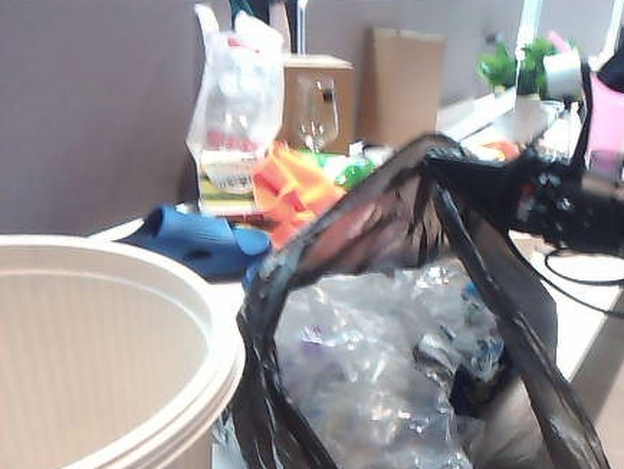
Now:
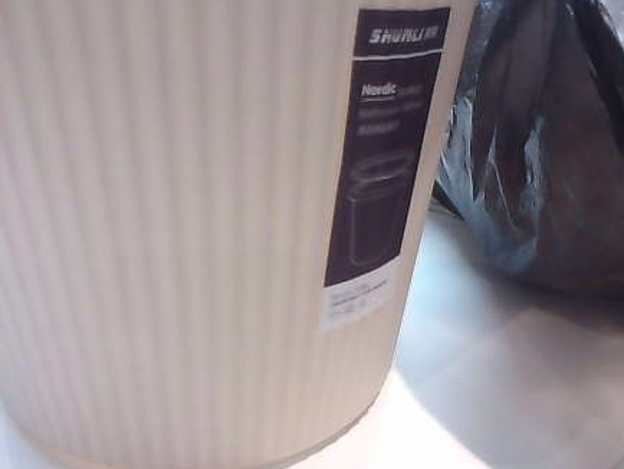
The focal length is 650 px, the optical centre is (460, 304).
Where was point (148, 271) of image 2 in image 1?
out of view
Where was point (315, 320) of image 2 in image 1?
out of view
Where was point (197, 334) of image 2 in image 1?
out of view
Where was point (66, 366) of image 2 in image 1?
out of view
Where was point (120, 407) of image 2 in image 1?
out of view
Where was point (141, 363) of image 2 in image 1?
out of view
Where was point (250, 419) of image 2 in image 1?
out of view
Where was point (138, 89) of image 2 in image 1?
out of view
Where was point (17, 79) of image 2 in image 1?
out of view
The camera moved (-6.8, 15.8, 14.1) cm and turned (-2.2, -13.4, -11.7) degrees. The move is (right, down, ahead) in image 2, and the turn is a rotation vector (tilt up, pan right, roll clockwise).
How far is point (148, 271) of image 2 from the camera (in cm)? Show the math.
In image 1: out of view, so can't triangulate
Estimated depth: about 21.2 cm
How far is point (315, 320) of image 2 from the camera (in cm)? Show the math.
In image 1: out of view, so can't triangulate
Estimated depth: about 25.3 cm
